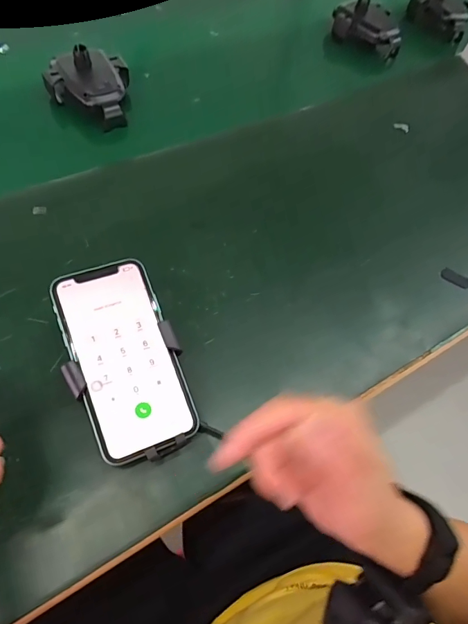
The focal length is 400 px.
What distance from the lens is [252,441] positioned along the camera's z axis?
19.9 cm

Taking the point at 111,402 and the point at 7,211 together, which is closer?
the point at 111,402

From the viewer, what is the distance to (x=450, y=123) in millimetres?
510

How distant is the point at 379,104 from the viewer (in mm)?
561

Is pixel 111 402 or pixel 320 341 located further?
pixel 320 341

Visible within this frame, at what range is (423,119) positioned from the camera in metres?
0.531

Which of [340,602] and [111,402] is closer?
[340,602]

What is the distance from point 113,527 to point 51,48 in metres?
0.570

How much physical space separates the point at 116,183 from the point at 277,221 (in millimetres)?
175

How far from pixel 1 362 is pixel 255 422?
0.783 feet

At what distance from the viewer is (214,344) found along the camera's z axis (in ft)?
1.186

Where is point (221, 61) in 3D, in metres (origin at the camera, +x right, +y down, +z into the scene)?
(-0.020, -0.369, 0.612)

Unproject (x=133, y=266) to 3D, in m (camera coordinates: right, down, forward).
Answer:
(-0.081, -0.036, 0.322)

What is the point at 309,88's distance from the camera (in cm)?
91.0

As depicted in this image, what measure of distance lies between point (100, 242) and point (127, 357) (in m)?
0.141

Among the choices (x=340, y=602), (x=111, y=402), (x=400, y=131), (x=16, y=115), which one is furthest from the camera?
(x=400, y=131)

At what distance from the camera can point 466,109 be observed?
1.695ft

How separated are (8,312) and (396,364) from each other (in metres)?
0.351

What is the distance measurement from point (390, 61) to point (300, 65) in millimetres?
322

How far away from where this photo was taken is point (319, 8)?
86.9 cm

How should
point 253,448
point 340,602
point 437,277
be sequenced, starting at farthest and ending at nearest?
point 437,277
point 340,602
point 253,448

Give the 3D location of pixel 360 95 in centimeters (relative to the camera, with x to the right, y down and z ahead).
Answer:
(17.1, -29.4, 56.8)

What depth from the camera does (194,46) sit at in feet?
1.918
